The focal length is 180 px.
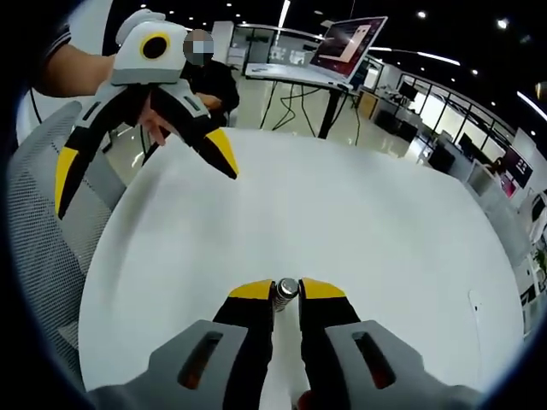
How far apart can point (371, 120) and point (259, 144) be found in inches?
193.64

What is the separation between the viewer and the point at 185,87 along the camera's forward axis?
0.145 meters

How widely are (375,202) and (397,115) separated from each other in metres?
5.116

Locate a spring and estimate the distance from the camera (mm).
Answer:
(286, 289), 112 mm

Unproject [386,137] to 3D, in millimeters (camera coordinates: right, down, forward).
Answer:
(2487, -1511, 3528)

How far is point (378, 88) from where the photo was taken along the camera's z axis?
4.011m

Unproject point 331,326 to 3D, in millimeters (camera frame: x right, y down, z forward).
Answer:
(20, 49, 57)

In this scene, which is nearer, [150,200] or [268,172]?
[150,200]

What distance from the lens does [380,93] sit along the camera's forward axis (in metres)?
3.905

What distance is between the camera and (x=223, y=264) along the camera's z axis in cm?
16.6

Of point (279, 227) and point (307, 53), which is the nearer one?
point (279, 227)

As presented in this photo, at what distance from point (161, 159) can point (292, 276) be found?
28.8cm

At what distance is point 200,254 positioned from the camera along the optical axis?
0.167 m

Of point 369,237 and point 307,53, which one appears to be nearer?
point 369,237

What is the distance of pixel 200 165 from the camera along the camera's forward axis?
272 millimetres

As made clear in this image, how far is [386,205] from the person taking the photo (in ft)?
0.933

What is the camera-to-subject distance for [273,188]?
0.261m

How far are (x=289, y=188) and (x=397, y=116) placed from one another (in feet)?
17.043
